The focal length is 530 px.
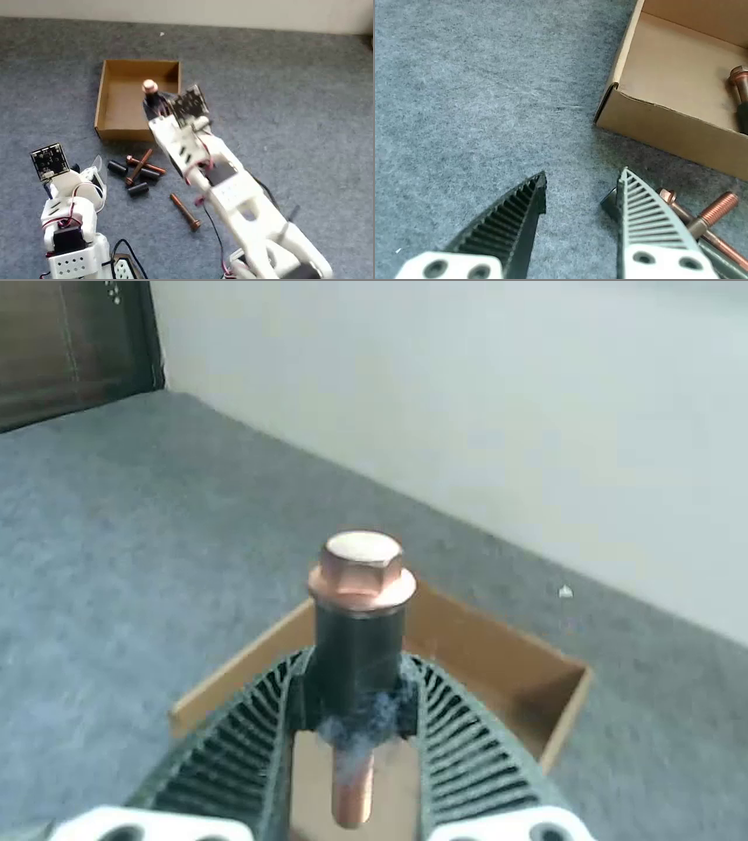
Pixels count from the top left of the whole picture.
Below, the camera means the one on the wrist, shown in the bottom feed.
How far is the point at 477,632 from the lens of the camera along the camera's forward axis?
0.306 meters

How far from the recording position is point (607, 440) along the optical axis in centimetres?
37.1

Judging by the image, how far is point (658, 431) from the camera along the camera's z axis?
0.350 m

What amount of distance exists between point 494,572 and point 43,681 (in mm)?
309

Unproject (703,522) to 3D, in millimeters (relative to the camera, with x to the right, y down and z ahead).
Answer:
(213, -27, 356)

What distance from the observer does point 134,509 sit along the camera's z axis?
44.9cm

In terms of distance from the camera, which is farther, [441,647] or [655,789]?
[441,647]

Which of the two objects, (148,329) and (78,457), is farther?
(148,329)

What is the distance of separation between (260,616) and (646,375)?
0.981 ft

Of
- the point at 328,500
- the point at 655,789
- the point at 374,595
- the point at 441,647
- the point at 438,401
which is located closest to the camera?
the point at 374,595

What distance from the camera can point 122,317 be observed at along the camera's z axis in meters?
0.605

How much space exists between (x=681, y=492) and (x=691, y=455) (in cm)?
2.5

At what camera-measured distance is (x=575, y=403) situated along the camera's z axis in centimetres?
37.4

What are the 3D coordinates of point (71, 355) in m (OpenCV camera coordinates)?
(-0.347, -0.227, 0.579)

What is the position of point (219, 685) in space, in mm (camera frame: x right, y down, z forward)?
(-81, 60, 253)

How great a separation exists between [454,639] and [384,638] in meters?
0.229

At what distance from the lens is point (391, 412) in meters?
0.472

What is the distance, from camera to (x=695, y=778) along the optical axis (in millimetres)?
285

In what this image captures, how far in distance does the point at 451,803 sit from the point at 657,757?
26.5 centimetres

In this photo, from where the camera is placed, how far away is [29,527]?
41.8cm

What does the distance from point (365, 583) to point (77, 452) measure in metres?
0.533

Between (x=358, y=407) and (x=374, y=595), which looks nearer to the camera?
(x=374, y=595)

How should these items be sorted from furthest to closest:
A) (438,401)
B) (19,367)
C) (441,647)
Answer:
(19,367) > (438,401) > (441,647)
